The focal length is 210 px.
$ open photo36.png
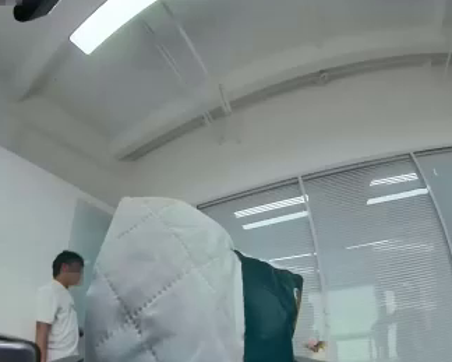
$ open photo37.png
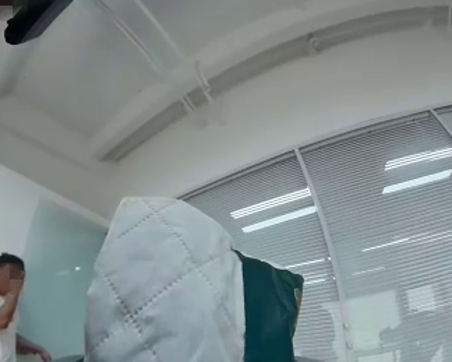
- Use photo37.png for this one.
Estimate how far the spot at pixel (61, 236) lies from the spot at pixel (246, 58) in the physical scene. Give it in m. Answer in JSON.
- {"result_m": 2.29}
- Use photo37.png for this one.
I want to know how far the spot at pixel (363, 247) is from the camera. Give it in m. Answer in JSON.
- {"result_m": 1.01}
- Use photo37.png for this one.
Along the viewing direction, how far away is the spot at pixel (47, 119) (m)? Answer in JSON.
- {"result_m": 1.92}
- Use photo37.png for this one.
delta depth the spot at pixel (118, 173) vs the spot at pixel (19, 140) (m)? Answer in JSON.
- {"result_m": 0.97}
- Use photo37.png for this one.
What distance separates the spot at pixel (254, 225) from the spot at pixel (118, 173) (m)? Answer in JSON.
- {"result_m": 1.96}
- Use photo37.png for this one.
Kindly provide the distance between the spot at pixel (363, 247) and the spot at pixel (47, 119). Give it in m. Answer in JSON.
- {"result_m": 3.01}
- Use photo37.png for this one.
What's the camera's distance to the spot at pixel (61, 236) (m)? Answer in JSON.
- {"result_m": 1.46}
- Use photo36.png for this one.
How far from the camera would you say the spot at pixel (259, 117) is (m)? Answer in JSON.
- {"result_m": 2.55}
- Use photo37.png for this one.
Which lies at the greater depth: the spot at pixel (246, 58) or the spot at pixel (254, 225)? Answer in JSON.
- {"result": "spot at pixel (246, 58)"}
